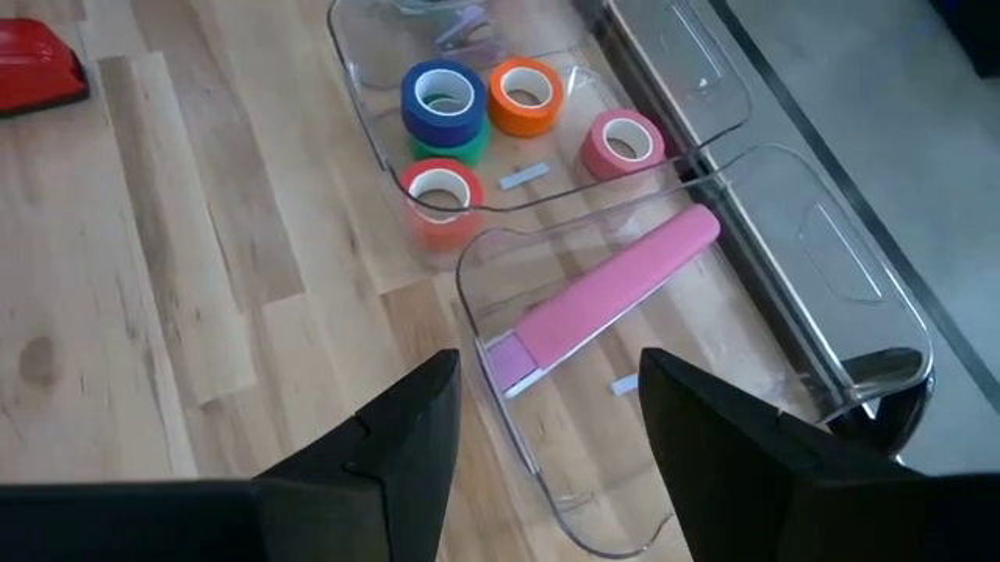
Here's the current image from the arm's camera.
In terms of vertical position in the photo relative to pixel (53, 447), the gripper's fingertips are further up.
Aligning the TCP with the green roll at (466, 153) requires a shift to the left.
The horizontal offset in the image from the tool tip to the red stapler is 12.6 inches left.
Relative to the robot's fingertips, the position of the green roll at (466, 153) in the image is higher.
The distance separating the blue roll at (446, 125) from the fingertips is 11.1 inches.
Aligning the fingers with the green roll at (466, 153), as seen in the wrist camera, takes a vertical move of 0.4 inches up.
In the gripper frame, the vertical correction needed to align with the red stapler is 2.6 inches up.
